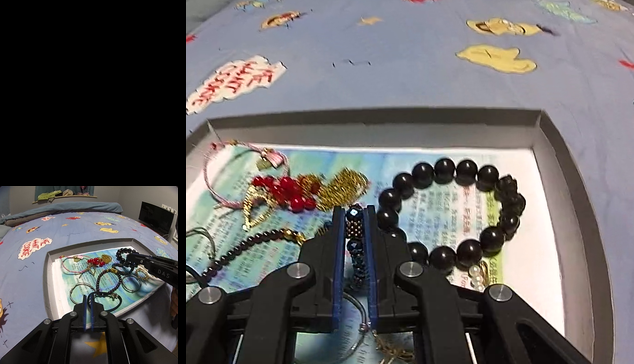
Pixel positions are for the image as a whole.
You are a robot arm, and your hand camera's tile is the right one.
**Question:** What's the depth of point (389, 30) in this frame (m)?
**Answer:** 0.408

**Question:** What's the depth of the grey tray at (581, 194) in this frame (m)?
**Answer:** 0.133

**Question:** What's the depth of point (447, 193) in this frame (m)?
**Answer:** 0.181

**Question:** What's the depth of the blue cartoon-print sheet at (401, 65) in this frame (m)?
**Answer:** 0.315

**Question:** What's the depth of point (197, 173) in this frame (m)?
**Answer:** 0.205

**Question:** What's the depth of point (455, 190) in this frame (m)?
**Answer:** 0.184

